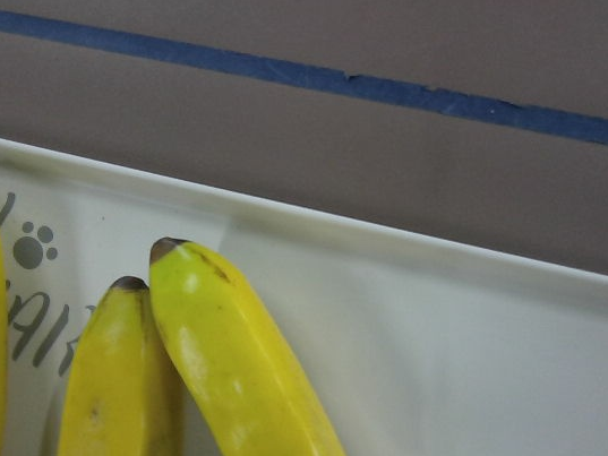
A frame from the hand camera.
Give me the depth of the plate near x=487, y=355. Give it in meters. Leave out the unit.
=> 0.183
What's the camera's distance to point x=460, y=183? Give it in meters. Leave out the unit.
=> 0.196
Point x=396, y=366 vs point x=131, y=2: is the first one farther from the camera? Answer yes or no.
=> no
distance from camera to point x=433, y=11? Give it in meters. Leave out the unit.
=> 0.209
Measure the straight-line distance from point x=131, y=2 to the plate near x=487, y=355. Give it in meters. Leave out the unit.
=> 0.204
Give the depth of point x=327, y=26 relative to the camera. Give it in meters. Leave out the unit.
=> 0.214
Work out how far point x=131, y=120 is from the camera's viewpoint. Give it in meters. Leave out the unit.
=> 0.220
